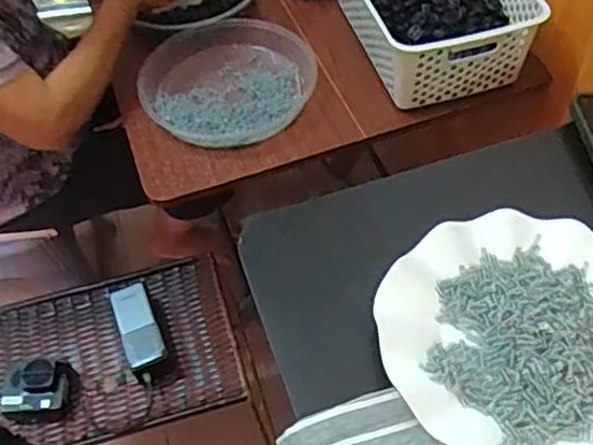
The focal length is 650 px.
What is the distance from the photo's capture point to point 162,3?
1.006 meters

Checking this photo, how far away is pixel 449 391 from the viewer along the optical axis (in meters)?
0.392

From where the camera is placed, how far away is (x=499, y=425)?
1.225ft

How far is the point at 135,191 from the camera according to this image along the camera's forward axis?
103.7cm

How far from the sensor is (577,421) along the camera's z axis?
1.217 ft

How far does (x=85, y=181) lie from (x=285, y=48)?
0.365m

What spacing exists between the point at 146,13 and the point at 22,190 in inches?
13.02

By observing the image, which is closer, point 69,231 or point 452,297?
point 452,297

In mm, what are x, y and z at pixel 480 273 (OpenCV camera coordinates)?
(128, 36, 448)

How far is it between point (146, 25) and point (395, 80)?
39.3 centimetres

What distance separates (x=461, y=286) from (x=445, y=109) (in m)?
0.488

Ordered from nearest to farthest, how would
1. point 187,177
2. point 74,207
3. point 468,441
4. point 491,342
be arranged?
point 468,441 < point 491,342 < point 187,177 < point 74,207

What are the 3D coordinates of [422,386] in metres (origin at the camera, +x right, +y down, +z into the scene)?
(0.078, 0.101, 0.394)

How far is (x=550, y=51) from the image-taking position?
2.882 ft

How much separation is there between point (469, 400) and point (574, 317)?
0.086 metres

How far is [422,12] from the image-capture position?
2.897 feet

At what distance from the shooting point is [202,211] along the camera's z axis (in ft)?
3.793

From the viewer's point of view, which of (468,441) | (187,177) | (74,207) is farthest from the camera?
(74,207)

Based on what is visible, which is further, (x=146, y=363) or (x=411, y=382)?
(x=146, y=363)

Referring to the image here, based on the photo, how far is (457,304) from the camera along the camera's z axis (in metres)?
0.435

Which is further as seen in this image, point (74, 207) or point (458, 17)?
point (74, 207)

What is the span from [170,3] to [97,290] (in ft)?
1.480

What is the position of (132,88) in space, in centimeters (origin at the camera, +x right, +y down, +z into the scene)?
(-22.7, -18.5, 91.6)
